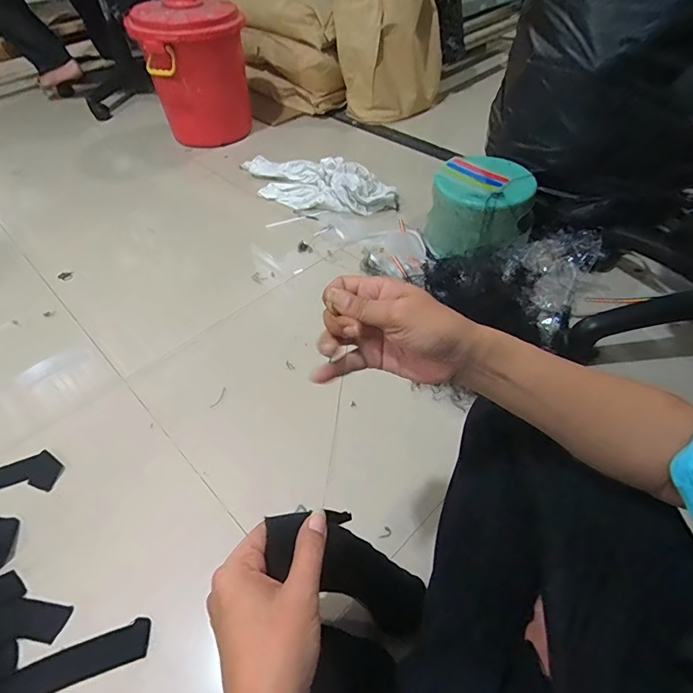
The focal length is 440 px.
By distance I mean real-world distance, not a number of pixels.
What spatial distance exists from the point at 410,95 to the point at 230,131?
25.77 inches

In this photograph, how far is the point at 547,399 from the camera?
1.282ft

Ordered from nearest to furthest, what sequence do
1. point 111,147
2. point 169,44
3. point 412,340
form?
point 412,340 < point 169,44 < point 111,147

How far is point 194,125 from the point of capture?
1.465 m

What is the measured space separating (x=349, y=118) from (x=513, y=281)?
3.337 feet

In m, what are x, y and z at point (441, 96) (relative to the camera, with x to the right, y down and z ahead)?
(0.391, -1.031, 1.801)

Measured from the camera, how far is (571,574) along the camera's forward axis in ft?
1.465

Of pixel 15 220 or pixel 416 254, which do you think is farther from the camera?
pixel 15 220

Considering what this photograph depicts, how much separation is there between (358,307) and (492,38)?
6.982ft

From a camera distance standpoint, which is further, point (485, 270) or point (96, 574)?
point (485, 270)

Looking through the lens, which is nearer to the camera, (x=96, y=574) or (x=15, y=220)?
(x=96, y=574)

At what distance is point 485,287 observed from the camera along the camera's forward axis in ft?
3.004

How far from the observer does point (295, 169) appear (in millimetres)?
1352

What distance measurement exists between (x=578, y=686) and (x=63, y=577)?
667 mm

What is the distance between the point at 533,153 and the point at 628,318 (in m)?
0.504

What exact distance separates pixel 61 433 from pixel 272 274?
0.549m

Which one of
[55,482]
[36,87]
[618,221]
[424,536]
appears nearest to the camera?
[424,536]

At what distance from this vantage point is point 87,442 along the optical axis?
0.779 m

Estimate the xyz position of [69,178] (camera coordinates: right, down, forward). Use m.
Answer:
(-1.317, -0.797, 2.073)

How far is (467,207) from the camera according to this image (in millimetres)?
945

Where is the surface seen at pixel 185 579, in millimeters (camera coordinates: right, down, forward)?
(-232, 336, 629)

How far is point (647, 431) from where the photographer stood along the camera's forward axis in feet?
1.271

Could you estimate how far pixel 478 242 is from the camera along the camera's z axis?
0.972m
